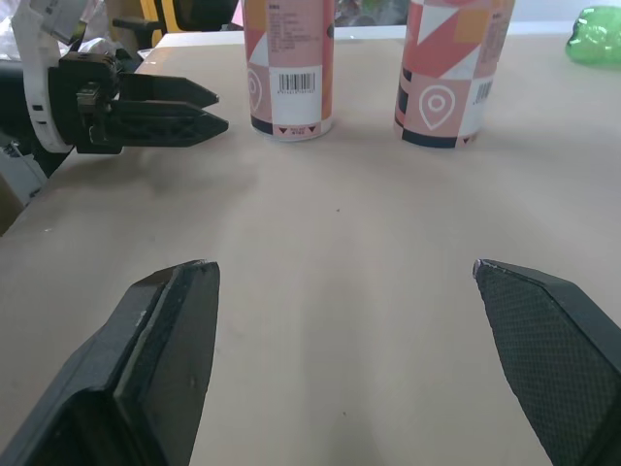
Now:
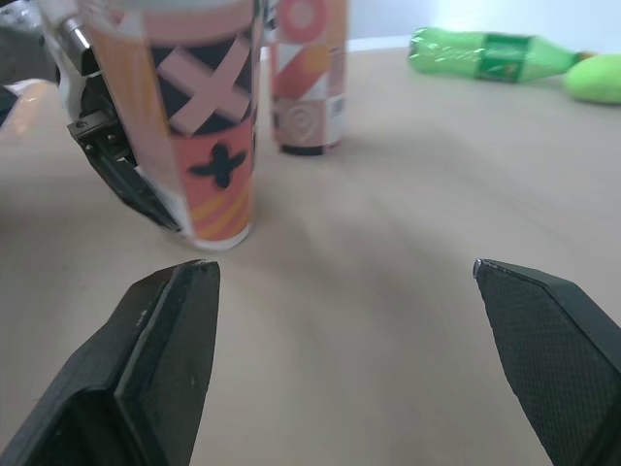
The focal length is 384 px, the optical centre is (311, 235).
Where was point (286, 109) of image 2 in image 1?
[420, 88]
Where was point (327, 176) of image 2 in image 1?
[458, 174]
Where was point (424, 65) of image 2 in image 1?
[585, 54]
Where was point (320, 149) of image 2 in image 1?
[454, 140]
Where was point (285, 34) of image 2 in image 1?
out of view
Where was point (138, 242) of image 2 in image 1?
[233, 219]
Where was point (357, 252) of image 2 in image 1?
hidden
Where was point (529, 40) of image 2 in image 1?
out of view
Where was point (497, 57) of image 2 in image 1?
out of view
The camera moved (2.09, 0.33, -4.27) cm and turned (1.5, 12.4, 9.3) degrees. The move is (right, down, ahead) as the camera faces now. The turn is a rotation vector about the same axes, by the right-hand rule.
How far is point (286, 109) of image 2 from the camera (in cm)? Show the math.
Match in image 1: (420, 88)
Lens distortion: small
With the camera's turn undone = (420, 88) rotated by (-1.5, -12.4, -9.3) degrees = (311, 95)
Shift in x = 311 - 286 = 25 px
Pixels from centre = 311 - 311 = 0 px
Depth = (focal length · move right - pixels from centre · move ahead) / shift = (384 · 2.09 - 0 · (-4.27)) / 25 = (802.56 - 0) / 25 = 802.56 / 25 = 32.1 cm
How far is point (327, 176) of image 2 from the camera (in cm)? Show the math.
Match in image 1: (458, 174)
Lens distortion: small
With the camera's turn undone = (458, 174) rotated by (-1.5, -12.4, -9.3) degrees = (359, 172)
Shift in x = 359 - 327 = 32 px
Pixels from centre = 359 - 311 = 48 px
Depth = (focal length · move right - pixels from centre · move ahead) / shift = (384 · 2.09 - 48 · (-4.27)) / 32 = (802.56 - (-204.96)) / 32 = 1007.52 / 32 = 31.5 cm
